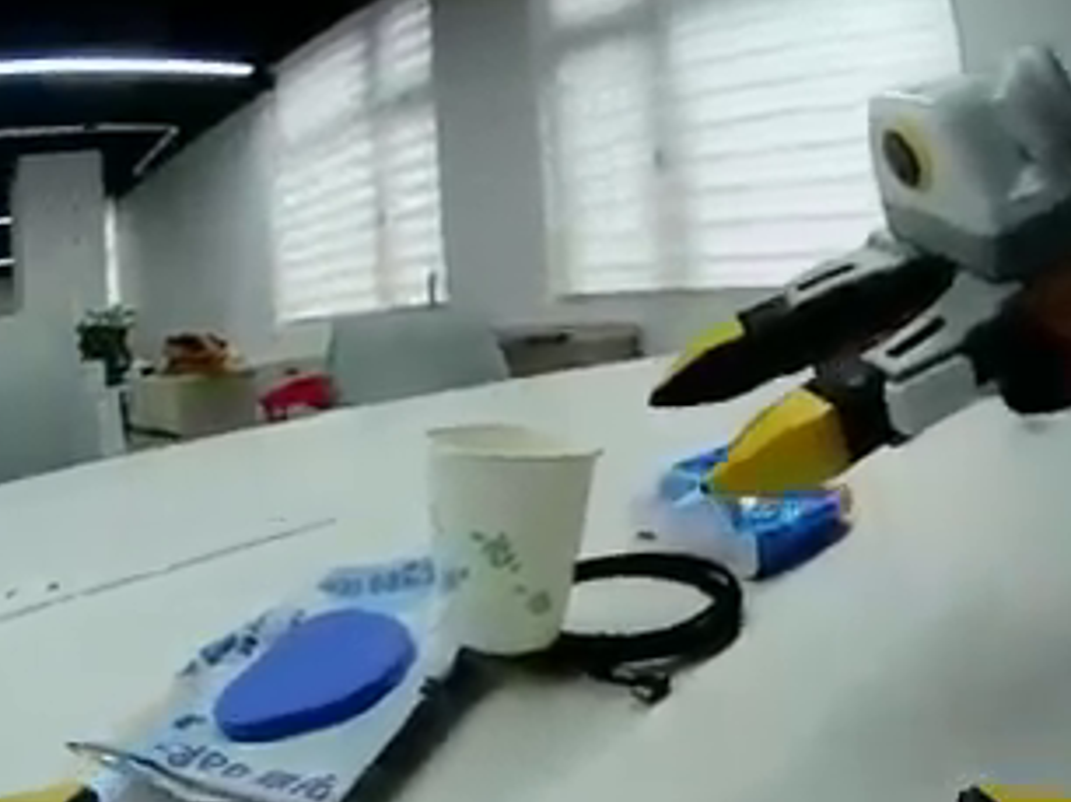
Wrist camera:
Measured across, the paper cup @ [509, 492] comes to 6 centimetres.
Measured along its longest side, the paper cup @ [509, 492] is about 10 centimetres.
